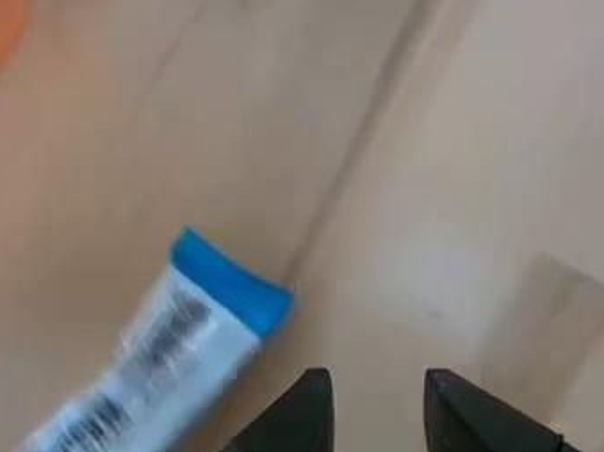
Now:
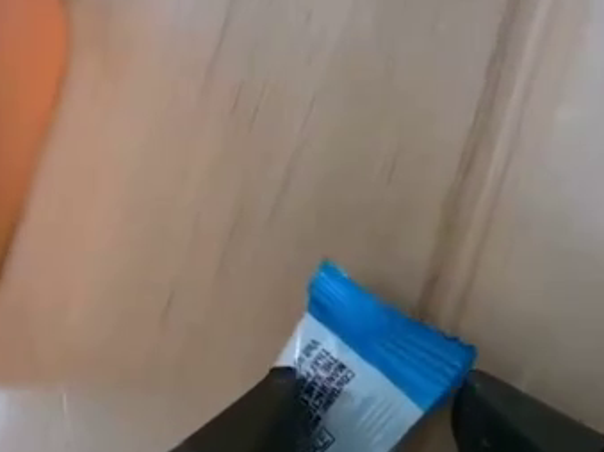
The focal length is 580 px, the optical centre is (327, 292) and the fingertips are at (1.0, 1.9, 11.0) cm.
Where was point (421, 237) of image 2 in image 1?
[293, 225]
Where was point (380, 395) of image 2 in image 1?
[225, 326]
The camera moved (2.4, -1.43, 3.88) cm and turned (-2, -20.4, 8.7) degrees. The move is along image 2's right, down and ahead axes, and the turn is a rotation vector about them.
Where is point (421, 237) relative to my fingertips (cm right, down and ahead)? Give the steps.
Same point in image 1: (293, 225)
Lens distortion: small
With the camera's turn undone = (293, 225) rotated by (2, 20.4, -8.7) degrees = (492, 191)
Disparity in x = 492 − 421 = 71 px
Pixels from centre = 492 − 327 = 165 px
Depth = (focal length × move right − pixels from centre × move ahead) ÷ disparity = (580 × 2.4 − 165 × 3.88) ÷ 71 = (1392 − 640.2) ÷ 71 = 751.8 ÷ 71 = 10.6 cm
Right of the camera = (x − centre x) × depth ÷ focal length = (421 − 327) × 10.6 ÷ 580 = 1.7 cm
Down from the camera = (y − centre y) × depth ÷ focal length = (237 − 292) × 10.6 ÷ 580 = -1.0 cm
Offset = (right, down, depth) − fingertips = (1.7, -1.0, 10.6) − (1.0, 1.9, 11.0) = (0.7, -2.9, -0.4) cm
Between the fingers? no
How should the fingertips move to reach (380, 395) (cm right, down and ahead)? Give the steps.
Same point in image 1: (225, 326)
Lens distortion: small
With the camera's turn undone = (225, 326) rotated by (2, 20.4, -8.7) degrees = (438, 305)
Disparity in y = 305 − 395 = -90 px
Pixels from centre = 305 − 292 = 13 px
Depth = (focal length × move down − pixels from centre × move ahead) ÷ disparity = (580 × (-1.43) − 13 × 3.88) ÷ (-90) = (-829.4 − 50.44) ÷ (-90) = -879.84 ÷ (-90) = 9.8 cm
Right of the camera = (x − centre x) × depth ÷ focal length = (380 − 327) × 9.8 ÷ 580 = 0.9 cm
Down from the camera = (y − centre y) × depth ÷ focal length = (395 − 292) × 9.8 ÷ 580 = 1.7 cm
Offset = (right, down, depth) − fingertips = (0.9, 1.7, 9.8) − (1.0, 1.9, 11.0) = (-0.1, -0.2, -1.2) cm
Between the fingers? yes
